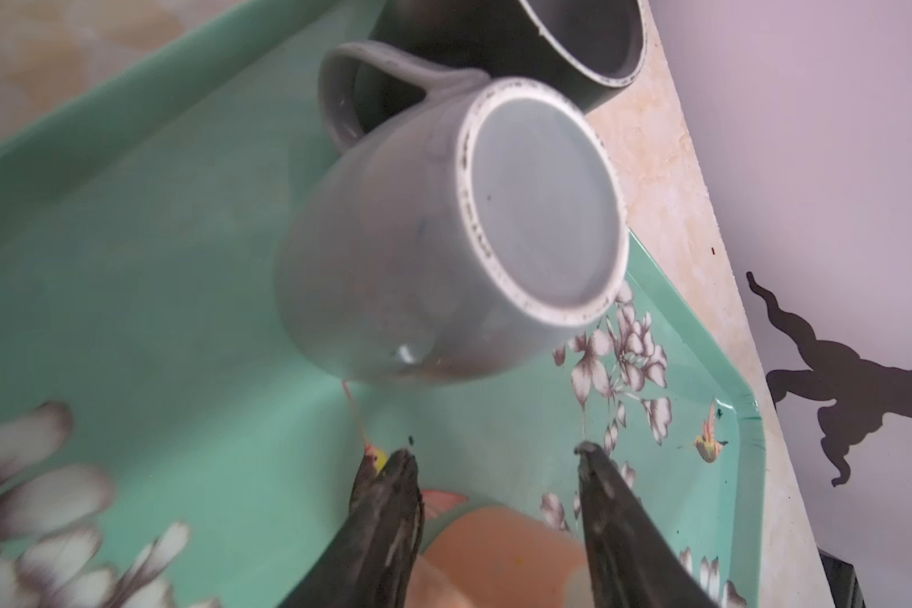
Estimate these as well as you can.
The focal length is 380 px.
### In normalised coordinates running from -1 at the right edge to +1 at the left edge, is the tray at (114, 222)'s horizontal coordinate negative or positive?
Positive.

### Someone sharing the camera's viewpoint is told to glance toward the tray at (114, 222). With 12 o'clock straight ahead, should they glance nearer 9 o'clock or 3 o'clock?
9 o'clock.

